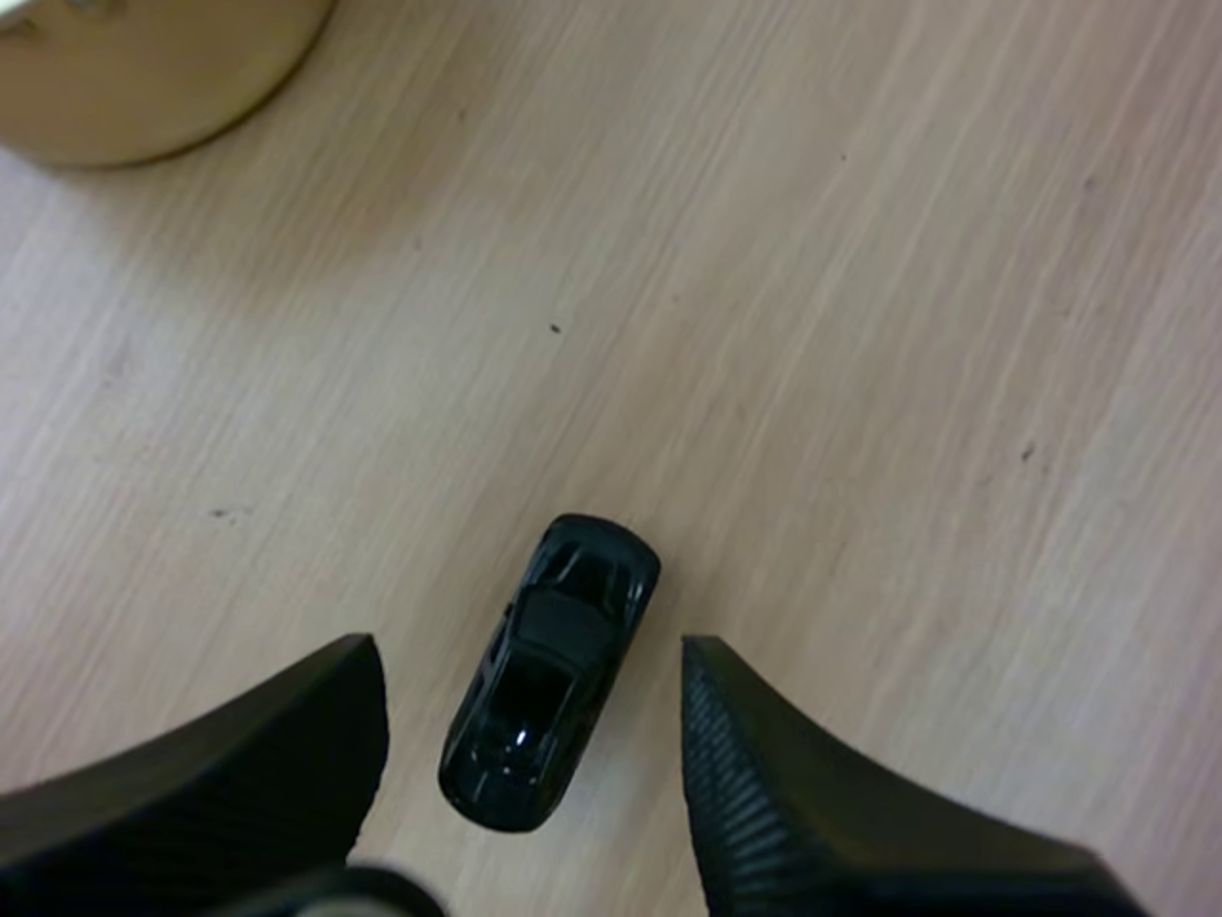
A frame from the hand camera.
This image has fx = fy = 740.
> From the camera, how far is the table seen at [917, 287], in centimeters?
About 17.1 centimeters.
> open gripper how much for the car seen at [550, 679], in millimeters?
About 26 millimeters across.
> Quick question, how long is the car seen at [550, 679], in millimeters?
Somewhere around 66 millimeters.
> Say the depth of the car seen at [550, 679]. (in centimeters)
Depth: 14.9 centimeters.
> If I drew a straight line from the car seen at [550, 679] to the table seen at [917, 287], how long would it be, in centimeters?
My estimate is 12.0 centimeters.
